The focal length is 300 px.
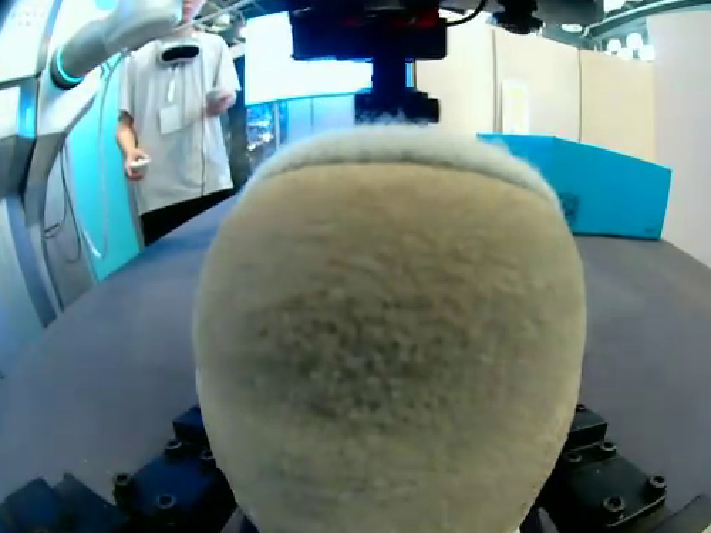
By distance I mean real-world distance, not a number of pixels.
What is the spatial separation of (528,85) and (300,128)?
69.51 inches

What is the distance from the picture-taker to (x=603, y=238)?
1.133ft

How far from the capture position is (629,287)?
0.21 metres

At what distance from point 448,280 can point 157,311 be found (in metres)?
0.28

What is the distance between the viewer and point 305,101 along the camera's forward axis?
1.87 m

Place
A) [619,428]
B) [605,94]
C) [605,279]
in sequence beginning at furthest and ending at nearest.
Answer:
[605,94] > [605,279] > [619,428]

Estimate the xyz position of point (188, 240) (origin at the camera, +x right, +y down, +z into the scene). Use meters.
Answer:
(-0.273, -0.044, 0.433)

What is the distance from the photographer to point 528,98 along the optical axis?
1.77 meters

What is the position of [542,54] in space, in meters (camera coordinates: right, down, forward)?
(1.394, -1.728, 1.575)

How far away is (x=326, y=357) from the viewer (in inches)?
1.75

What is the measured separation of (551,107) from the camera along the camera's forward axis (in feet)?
5.83

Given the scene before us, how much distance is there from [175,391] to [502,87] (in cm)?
244.5

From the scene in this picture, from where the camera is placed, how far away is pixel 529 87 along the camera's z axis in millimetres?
1723

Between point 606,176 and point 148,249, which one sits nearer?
point 606,176

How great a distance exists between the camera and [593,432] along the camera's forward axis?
53 millimetres

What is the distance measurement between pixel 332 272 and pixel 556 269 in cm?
3.8

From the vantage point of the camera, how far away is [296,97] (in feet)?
5.45

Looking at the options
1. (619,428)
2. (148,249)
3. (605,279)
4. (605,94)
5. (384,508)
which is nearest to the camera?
(384,508)

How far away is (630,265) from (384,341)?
1.314 feet

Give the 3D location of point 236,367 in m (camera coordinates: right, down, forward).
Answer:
(-0.022, 0.018, 0.049)

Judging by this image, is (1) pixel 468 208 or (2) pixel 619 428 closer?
(1) pixel 468 208

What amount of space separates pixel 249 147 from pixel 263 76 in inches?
22.98

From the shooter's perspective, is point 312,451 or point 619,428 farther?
point 619,428
